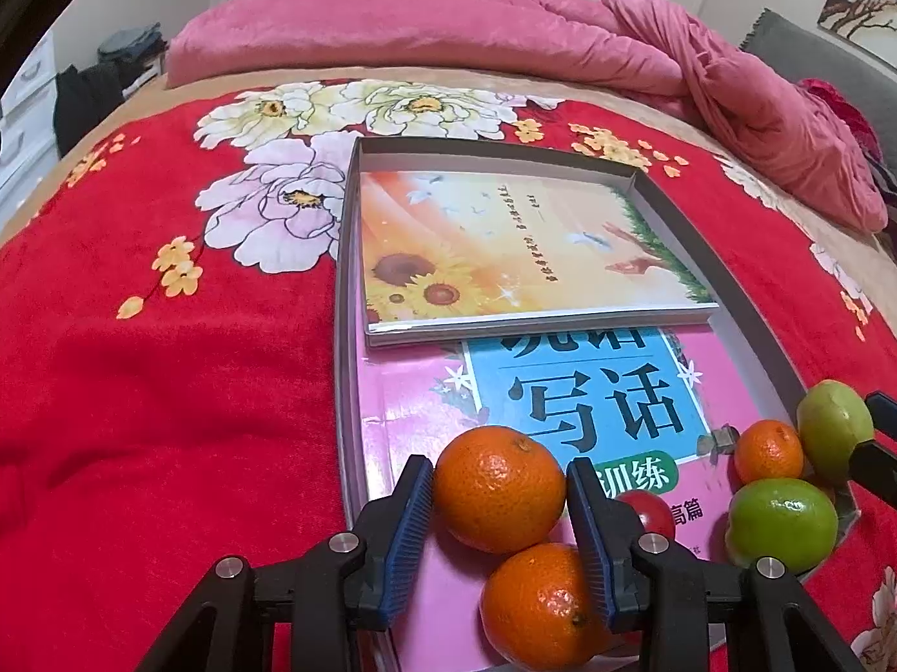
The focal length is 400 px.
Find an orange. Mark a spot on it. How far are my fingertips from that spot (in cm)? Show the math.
Where the fingertips would meet: at (503, 468), depth ≈ 13.1 cm
Orange: at (498, 486), depth ≈ 10.5 cm
Forward = object depth − fingertip depth = 10.5 − 13.1 = -2.6 cm
Right of the fingertips ≈ -0.1 cm
Down from the fingertips ≈ -0.2 cm
Distance = √(forward² + right² + down²) = √((-2.6)² + (-0.1)² + (-0.2)²) = 2.6 cm
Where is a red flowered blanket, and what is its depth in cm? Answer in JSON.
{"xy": [165, 413], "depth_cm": 12.2}
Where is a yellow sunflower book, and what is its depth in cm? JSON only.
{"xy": [463, 256], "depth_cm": 19.6}
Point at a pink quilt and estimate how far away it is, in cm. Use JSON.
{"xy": [641, 46], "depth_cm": 52.1}
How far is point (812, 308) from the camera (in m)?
0.27
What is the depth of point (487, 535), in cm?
10.5
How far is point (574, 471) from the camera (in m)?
0.11
